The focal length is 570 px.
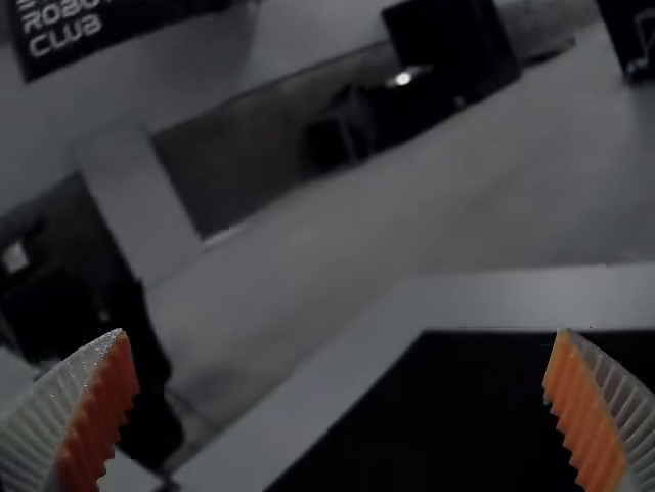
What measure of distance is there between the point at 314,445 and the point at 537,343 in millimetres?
441

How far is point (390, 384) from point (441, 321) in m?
0.234

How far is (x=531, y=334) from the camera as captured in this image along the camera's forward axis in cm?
100.0

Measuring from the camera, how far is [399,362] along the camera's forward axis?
1.117 m

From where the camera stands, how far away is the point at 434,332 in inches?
46.42

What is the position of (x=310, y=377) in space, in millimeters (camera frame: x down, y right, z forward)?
(258, -53, 1202)

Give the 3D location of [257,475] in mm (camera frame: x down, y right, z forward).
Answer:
(377, -135, 912)

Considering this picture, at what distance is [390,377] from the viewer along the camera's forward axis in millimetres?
1072

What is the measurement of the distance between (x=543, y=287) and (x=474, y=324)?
18.5cm

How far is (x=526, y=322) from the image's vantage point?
1.057 m

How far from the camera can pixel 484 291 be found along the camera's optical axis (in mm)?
1273

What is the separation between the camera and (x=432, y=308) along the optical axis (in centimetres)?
130.2

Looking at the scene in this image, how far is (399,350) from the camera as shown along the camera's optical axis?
1.169m

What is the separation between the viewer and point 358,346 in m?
1.261

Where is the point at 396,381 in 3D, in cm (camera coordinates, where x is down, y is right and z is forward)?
(23.4, 11.7, 105.0)
